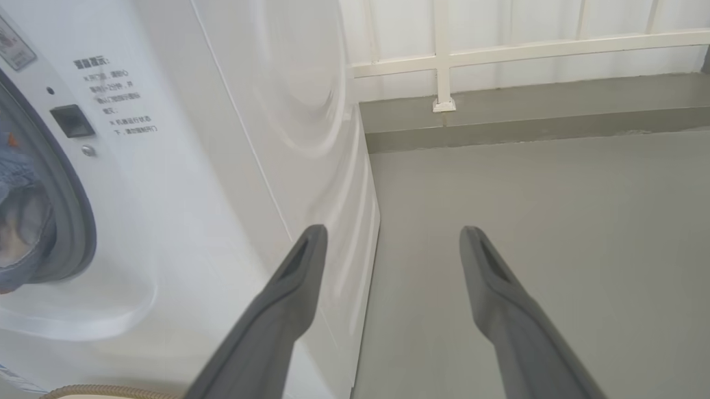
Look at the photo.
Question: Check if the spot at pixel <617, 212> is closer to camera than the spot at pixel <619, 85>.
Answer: Yes.

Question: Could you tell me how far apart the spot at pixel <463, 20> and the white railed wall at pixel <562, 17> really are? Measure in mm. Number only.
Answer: 288

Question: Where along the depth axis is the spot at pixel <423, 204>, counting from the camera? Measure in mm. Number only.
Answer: 874

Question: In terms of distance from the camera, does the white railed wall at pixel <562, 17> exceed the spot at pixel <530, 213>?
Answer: Yes.

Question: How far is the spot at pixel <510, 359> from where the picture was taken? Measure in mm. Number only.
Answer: 68

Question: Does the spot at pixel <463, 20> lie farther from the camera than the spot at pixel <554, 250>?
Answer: Yes.

